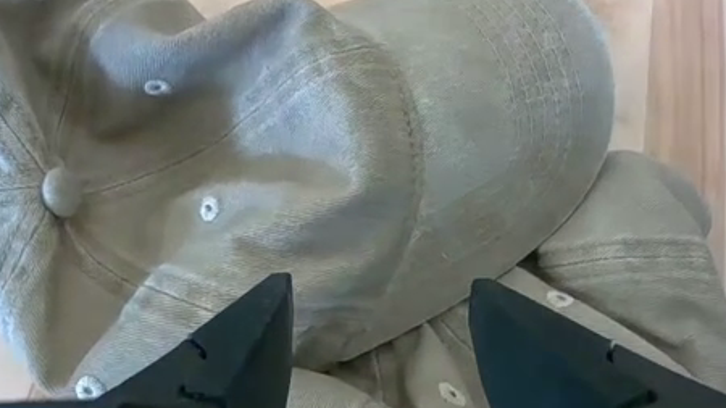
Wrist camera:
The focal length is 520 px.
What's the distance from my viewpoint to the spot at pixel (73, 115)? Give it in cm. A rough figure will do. It's about 17 cm away.
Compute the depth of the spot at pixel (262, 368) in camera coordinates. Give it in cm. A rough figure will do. Estimated at 8 cm.
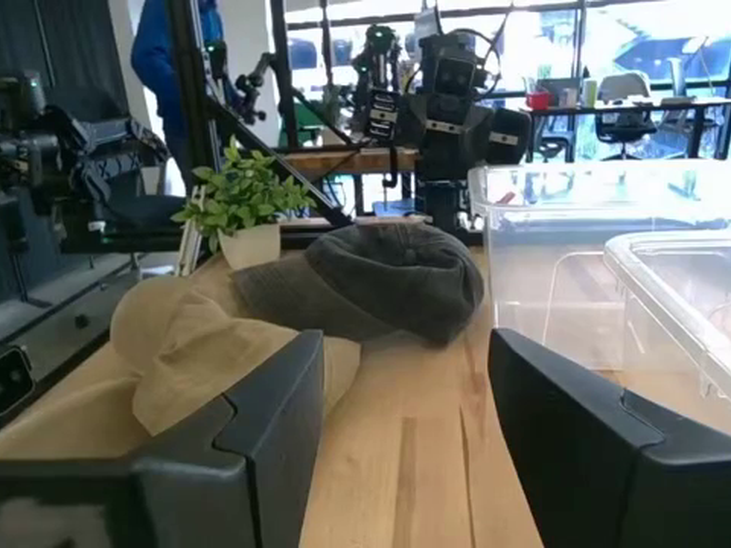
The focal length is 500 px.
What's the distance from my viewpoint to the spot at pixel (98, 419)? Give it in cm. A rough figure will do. It's about 33 cm away.
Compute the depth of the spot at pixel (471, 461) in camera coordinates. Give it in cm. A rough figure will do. Estimated at 33 cm.
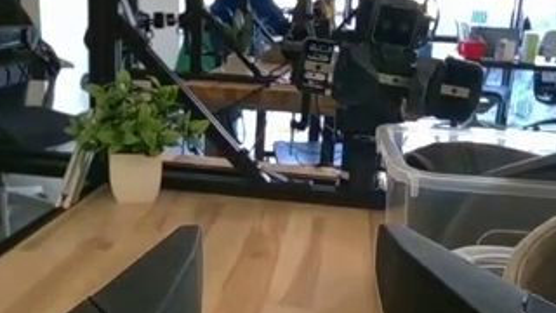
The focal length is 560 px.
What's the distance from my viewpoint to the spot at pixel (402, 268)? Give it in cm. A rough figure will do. It's about 9 cm away.
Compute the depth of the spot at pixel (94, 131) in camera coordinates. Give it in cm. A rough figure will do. Estimated at 69 cm.
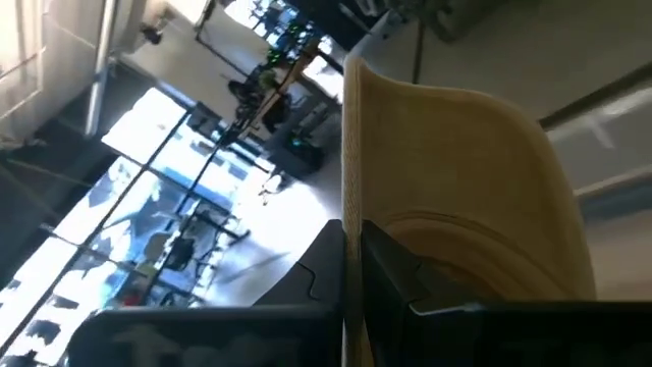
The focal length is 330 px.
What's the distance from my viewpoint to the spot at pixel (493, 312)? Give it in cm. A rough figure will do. It's about 3 cm away.
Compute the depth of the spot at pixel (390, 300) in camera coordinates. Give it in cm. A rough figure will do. Estimated at 7 cm.
